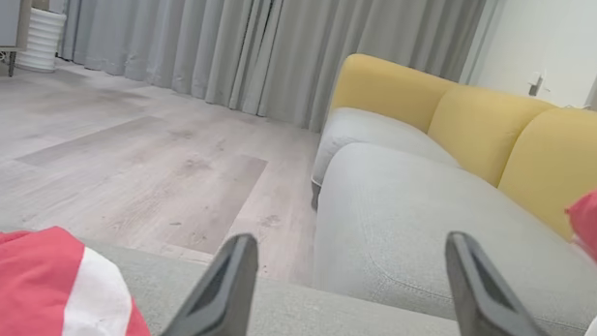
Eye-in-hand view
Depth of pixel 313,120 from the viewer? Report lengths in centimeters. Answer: 374.7cm.
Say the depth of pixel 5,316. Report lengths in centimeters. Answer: 28.0cm.
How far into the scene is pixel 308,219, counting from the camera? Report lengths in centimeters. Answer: 177.5cm.
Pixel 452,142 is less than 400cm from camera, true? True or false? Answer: True.
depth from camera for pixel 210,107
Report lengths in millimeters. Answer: 3450mm.
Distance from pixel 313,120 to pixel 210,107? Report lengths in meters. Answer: 0.794m.
